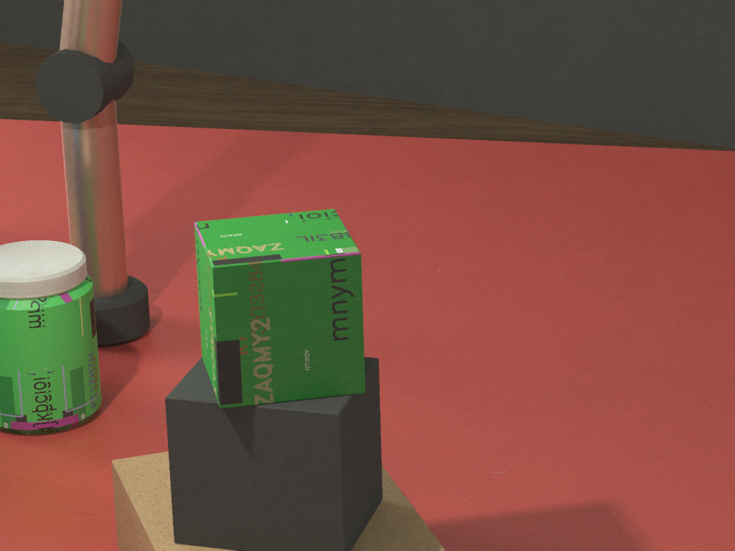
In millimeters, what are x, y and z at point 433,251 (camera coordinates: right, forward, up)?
(53, 1834, 19)

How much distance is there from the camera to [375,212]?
192.5cm

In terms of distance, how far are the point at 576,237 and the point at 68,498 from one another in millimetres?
575

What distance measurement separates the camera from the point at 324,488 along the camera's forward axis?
1.213 metres

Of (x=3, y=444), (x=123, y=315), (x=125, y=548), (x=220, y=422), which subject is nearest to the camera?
(x=220, y=422)

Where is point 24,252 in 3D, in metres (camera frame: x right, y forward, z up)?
(-0.230, 1.534, 0.015)

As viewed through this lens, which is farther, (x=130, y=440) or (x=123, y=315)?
(x=123, y=315)

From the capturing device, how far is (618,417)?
152.9cm

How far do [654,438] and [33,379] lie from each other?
1.344ft

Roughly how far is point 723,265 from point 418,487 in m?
0.449

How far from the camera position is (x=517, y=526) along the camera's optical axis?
1387mm

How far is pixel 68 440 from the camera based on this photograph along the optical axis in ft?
4.988

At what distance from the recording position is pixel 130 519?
4.307 ft

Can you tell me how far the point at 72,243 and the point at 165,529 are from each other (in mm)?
437

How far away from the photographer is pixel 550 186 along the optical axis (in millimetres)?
1976

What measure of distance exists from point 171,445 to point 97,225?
442 mm

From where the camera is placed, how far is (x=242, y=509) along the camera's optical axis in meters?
1.232

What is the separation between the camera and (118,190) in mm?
1648

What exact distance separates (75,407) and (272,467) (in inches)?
13.51

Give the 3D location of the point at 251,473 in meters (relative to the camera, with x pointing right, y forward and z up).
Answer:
(-0.062, 1.223, -0.106)

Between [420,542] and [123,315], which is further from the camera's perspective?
[123,315]

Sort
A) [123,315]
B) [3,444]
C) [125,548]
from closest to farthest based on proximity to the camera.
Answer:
[125,548]
[3,444]
[123,315]
